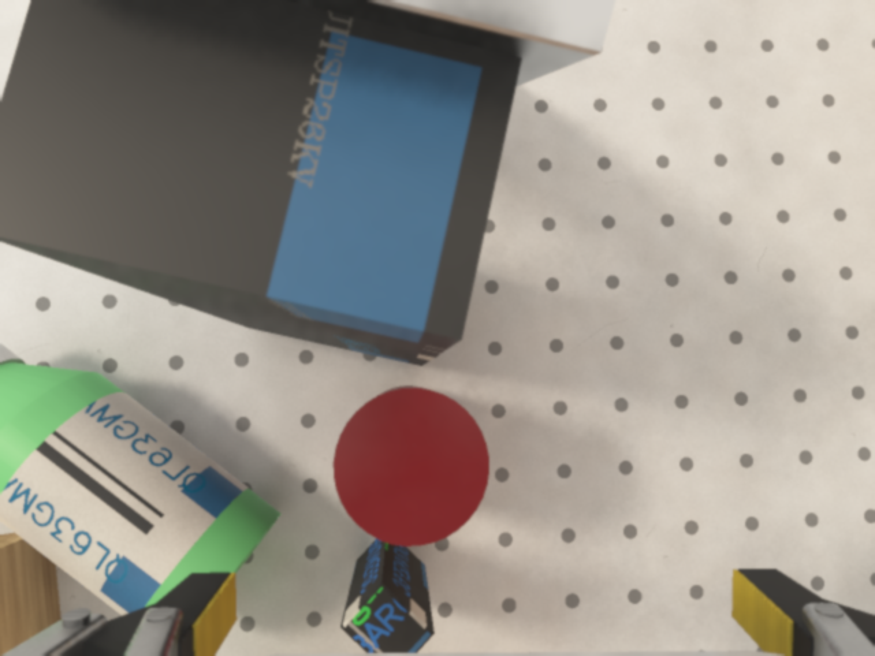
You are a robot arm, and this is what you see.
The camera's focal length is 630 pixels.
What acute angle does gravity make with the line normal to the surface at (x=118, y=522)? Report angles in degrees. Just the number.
9
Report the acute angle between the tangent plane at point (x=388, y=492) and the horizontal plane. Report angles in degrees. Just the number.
0
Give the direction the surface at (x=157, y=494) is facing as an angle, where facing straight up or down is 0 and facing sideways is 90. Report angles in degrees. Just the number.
36
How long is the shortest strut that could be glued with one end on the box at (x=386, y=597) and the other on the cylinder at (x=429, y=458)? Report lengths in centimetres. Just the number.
1.4
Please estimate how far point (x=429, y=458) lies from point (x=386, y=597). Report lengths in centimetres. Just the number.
4.3
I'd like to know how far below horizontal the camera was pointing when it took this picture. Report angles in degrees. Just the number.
84
